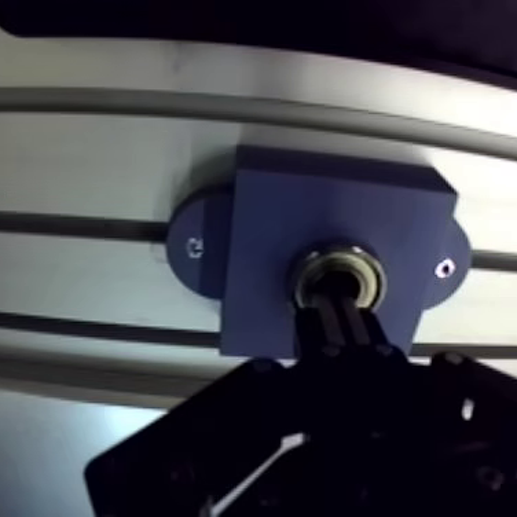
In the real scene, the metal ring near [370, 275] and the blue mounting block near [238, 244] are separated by 46 mm, point to point.
